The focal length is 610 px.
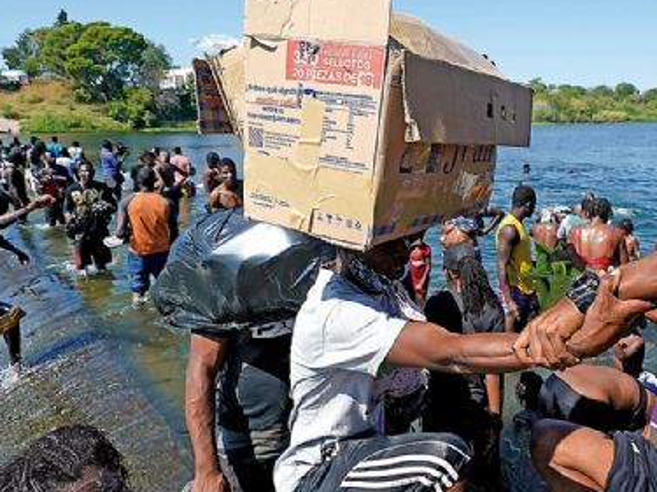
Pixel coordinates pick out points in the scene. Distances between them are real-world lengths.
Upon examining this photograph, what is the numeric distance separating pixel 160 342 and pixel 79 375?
108 cm

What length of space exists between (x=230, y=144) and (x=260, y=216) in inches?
2461

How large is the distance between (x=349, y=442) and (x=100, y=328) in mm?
7372

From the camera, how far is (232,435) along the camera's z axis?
3.18m

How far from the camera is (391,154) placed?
6.02 feet

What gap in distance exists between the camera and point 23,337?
919 centimetres

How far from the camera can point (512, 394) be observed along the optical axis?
19.8 ft

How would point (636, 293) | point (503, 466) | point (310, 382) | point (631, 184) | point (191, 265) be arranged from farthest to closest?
1. point (631, 184)
2. point (503, 466)
3. point (191, 265)
4. point (310, 382)
5. point (636, 293)

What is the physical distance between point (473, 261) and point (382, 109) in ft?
11.2

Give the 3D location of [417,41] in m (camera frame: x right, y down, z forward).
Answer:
(0.29, -0.67, 1.94)

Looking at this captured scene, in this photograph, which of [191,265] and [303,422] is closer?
[303,422]

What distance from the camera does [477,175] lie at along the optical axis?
246 centimetres

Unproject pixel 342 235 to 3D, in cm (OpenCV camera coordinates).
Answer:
(5, -4, 197)

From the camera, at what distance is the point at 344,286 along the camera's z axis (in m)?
2.22

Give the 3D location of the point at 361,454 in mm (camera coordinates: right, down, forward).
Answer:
(128, 749, 2238)

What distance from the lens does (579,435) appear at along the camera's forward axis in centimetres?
239

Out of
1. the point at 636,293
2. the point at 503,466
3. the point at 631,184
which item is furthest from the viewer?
the point at 631,184

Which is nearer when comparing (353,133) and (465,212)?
(353,133)

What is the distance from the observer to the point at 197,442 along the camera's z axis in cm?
296

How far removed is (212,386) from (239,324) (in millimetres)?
357

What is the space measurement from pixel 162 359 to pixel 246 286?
5.19m

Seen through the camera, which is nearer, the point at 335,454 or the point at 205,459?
the point at 335,454

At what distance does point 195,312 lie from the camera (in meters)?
2.94
